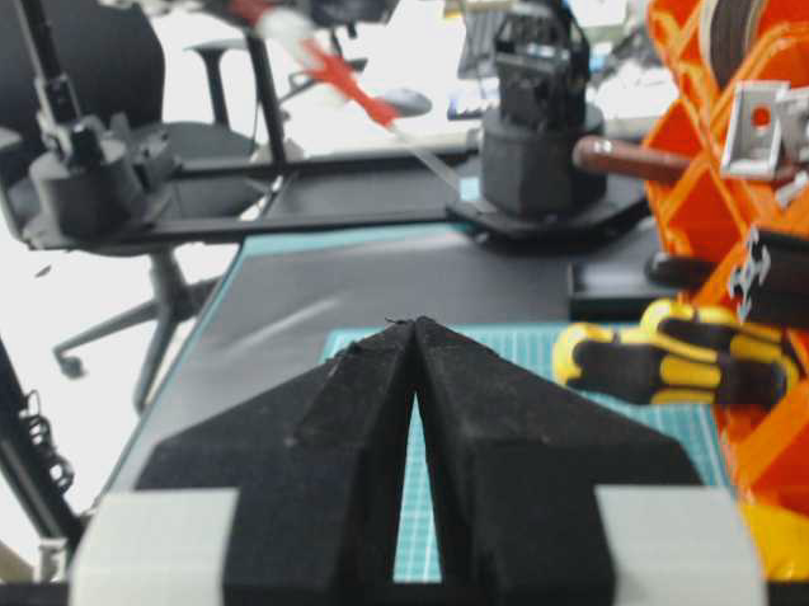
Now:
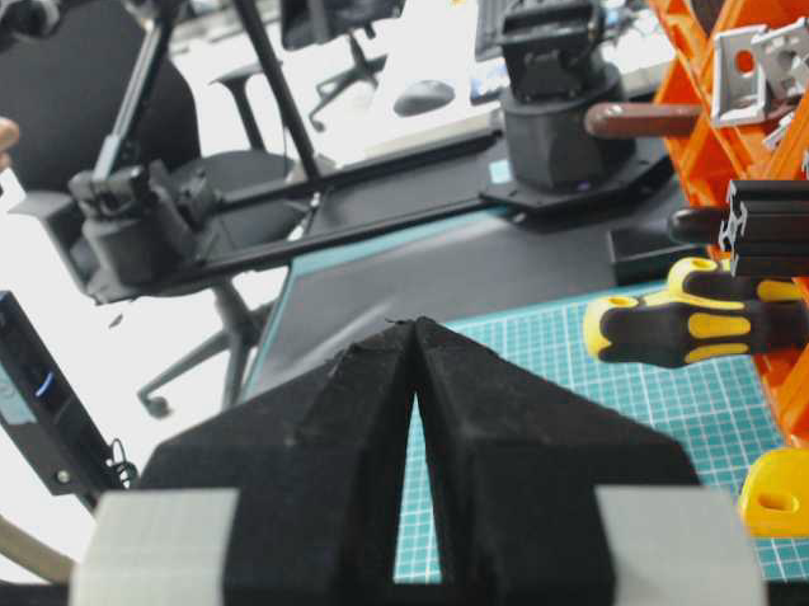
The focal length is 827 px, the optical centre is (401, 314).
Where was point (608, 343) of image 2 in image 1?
[578, 373]
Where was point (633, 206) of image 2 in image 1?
[596, 246]
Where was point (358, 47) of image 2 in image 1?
[338, 45]
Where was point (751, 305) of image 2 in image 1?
[722, 358]
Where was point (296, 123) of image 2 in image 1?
[272, 105]
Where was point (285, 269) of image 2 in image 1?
[235, 248]
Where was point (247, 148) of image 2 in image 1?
[209, 121]
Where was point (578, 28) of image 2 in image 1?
[570, 64]
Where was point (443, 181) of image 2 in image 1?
[411, 188]
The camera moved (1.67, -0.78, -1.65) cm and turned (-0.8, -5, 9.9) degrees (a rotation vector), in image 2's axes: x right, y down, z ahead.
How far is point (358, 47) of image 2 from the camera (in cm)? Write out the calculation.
In image 1: (338, 45)
Lens distortion: small
Corrected for the turn = (338, 45) rotated by (0.8, 5, -9.9) degrees = (364, 42)
Disparity in x = 364 − 358 = 6 px, too small to triangulate
Estimated depth ≈ 308.7 cm
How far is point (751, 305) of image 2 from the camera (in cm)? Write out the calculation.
In image 1: (722, 358)
Lens distortion: small
Corrected for the turn = (722, 358) rotated by (0.8, 5, -9.9) degrees = (810, 284)
Disparity in x = 810 − 751 = 59 px
Pixels from centre = 810 − 401 = 409 px
Depth = (focal length × move right − pixels from centre × move ahead) ÷ disparity = (827 × 1.67 − 409 × (-1.65)) ÷ 59 = (1381.09 − (-674.85)) ÷ 59 = 2055.94 ÷ 59 = 34.8 cm
